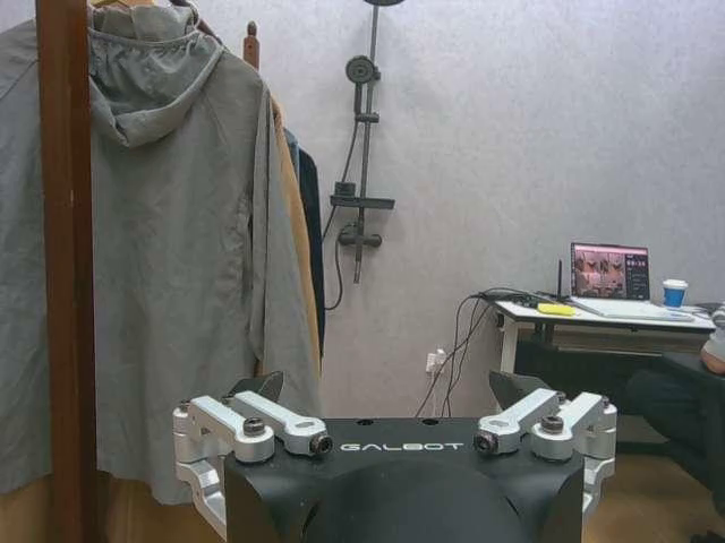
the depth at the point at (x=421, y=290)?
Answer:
roughly 207 cm
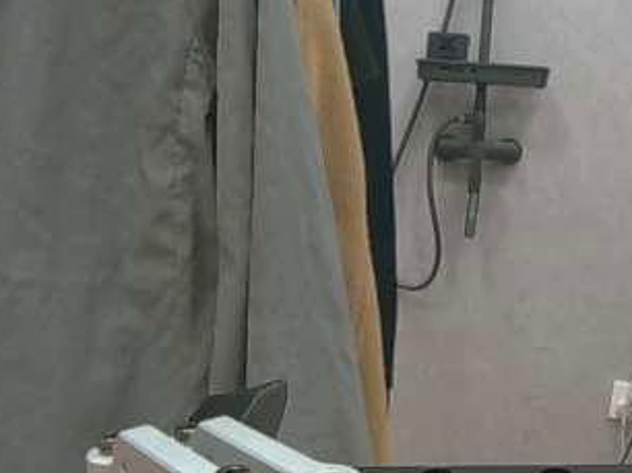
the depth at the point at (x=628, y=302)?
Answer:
roughly 178 cm
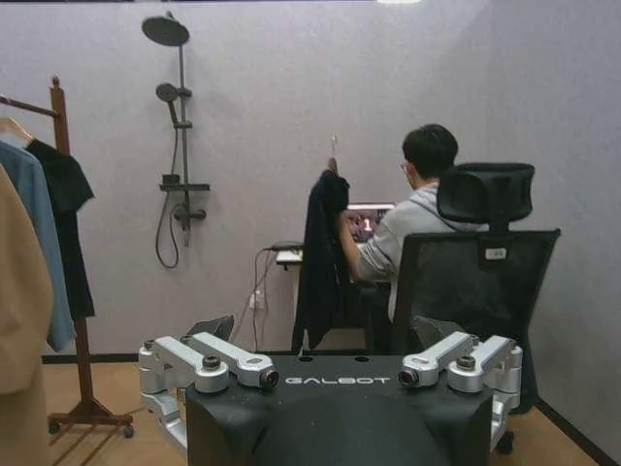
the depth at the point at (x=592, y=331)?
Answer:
roughly 148 cm
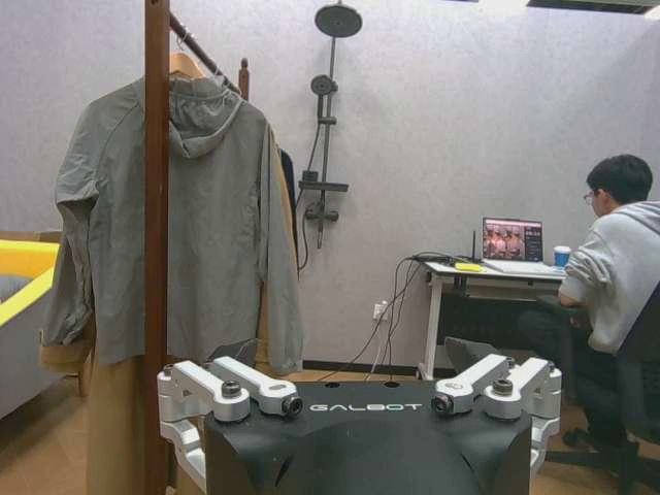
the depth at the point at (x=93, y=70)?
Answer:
roughly 230 cm
